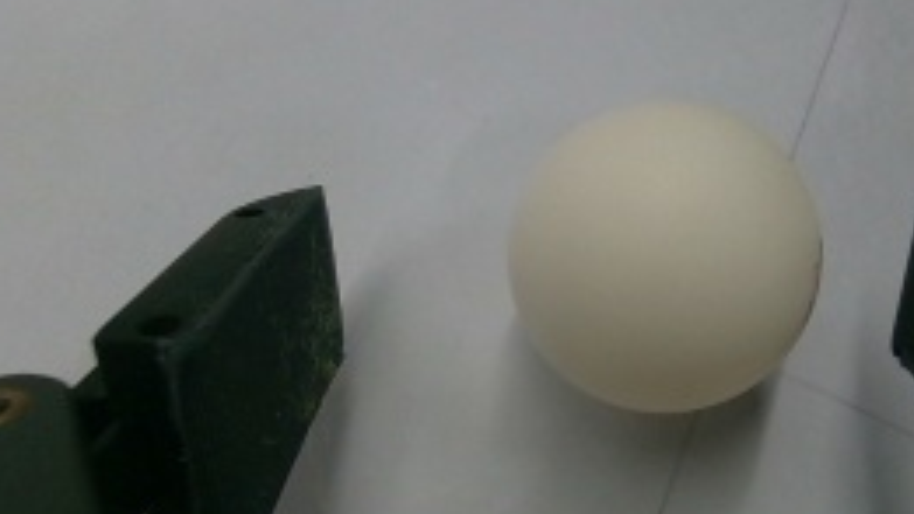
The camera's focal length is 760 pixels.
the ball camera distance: 8.1 cm
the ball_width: 3.6 cm
